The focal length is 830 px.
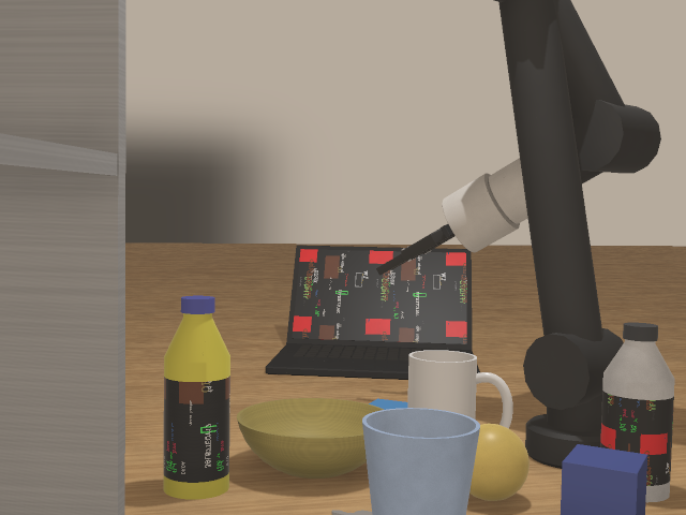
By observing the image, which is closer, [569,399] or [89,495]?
[89,495]

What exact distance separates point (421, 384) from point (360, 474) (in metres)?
0.11

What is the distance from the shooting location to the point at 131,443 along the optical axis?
0.89 m

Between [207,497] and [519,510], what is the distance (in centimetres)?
27.1

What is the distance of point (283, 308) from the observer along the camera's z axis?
6.741 feet

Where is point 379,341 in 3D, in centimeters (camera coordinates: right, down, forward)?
(6.5, 14.8, 146.5)

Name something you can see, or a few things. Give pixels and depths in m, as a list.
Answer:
- laptop (373, 311): 1.493 m
- ball (498, 464): 0.711 m
- bottle (196, 406): 0.720 m

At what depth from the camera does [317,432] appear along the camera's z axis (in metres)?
0.88

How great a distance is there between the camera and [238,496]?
73.7cm

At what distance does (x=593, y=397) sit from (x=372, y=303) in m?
0.69

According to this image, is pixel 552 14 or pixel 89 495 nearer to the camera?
pixel 89 495

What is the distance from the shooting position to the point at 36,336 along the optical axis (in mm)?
569

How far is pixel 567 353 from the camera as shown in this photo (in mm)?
831

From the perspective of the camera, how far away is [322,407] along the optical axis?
0.89m

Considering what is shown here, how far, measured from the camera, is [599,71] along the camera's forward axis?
0.90 m

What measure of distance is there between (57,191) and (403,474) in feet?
1.00

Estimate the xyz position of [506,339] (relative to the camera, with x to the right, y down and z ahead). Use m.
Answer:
(0.321, 0.161, 1.643)
